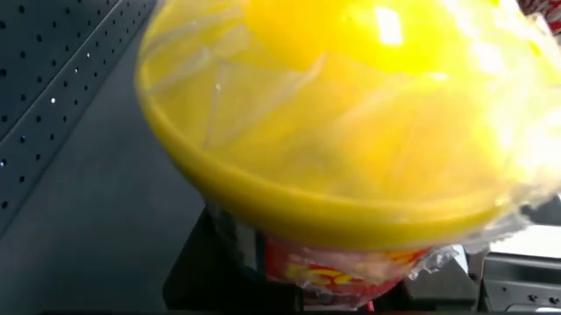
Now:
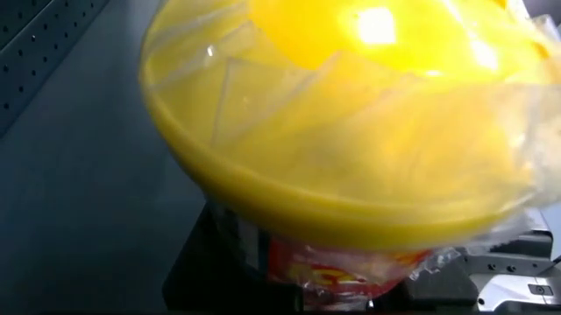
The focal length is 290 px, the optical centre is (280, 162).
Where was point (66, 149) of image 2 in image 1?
[111, 187]
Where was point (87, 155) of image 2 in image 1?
[132, 194]
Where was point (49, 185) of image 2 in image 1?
[97, 226]
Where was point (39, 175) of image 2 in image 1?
[88, 215]
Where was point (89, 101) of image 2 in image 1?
[132, 136]
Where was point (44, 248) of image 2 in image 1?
[95, 293]
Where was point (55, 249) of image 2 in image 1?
[106, 295]
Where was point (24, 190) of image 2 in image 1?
[74, 231]
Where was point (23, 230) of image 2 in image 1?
[75, 274]
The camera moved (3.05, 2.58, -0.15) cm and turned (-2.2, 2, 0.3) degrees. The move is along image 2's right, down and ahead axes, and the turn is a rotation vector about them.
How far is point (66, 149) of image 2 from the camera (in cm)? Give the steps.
Same point in image 1: (111, 187)
Lens distortion: small
Without the rotation = (111, 187) rotated by (2.2, -2, -0.3) degrees = (98, 177)
Parallax in x = 98 - 66 = 32 px
Pixels from centre = 98 - 280 = -182 px
Depth = (focal length * move right - pixels from centre * move ahead) / parallax = (290 * 3.05 - (-182) * (-0.15)) / 32 = (884.5 - 27.3) / 32 = 857.2 / 32 = 26.8 cm
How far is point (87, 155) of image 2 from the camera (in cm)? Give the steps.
Same point in image 1: (132, 194)
Lens distortion: small
Without the rotation = (132, 194) rotated by (2.2, -2, -0.3) degrees = (120, 184)
Parallax in x = 120 - 87 = 33 px
Pixels from centre = 120 - 280 = -160 px
Depth = (focal length * move right - pixels from centre * move ahead) / parallax = (290 * 3.05 - (-160) * (-0.15)) / 33 = (884.5 - 24) / 33 = 860.5 / 33 = 26.1 cm
